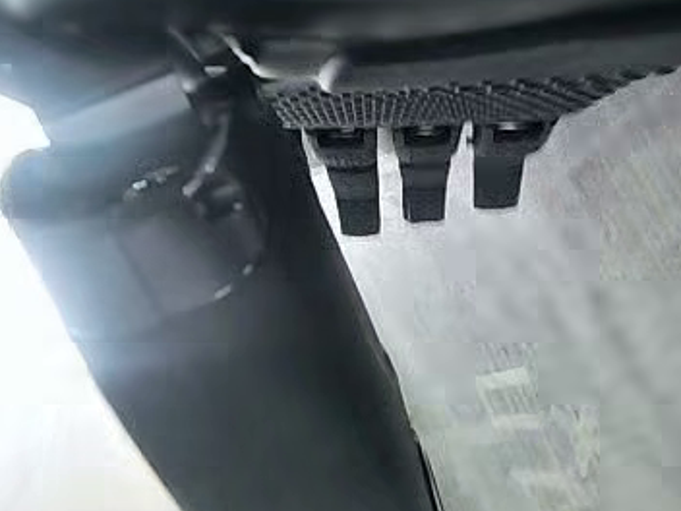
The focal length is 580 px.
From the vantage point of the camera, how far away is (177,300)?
0.191ft

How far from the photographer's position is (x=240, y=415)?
62 millimetres

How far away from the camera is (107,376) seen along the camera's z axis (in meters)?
0.063

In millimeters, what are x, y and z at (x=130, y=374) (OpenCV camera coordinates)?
(-22, 13, 61)

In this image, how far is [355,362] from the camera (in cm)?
6.4

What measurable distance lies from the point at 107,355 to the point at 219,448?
0.61 inches

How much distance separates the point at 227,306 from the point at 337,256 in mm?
17

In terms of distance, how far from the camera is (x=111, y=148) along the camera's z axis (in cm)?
5.6

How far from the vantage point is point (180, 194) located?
0.055m

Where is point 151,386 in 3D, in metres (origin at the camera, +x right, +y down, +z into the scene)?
(-0.020, 0.014, 0.061)

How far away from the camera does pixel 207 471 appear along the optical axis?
6.5cm

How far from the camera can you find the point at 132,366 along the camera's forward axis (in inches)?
2.39

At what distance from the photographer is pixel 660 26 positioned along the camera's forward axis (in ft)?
0.156

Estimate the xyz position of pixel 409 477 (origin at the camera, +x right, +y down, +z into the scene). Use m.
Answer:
(0.008, 0.027, 0.071)

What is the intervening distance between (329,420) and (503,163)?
0.128 metres

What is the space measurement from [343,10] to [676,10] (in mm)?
26

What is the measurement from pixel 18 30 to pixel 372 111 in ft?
0.126
